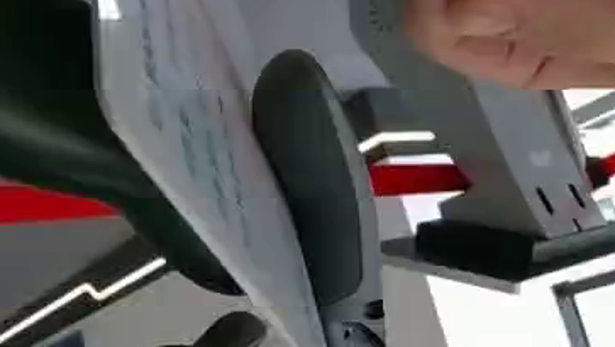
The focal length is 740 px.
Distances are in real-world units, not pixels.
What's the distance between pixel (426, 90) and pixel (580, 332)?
278.4 cm

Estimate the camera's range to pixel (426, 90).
123.8 cm

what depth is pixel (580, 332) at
358.1 cm

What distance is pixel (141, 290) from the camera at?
436.5 cm

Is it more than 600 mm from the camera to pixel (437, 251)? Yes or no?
Yes

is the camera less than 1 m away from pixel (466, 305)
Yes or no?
No

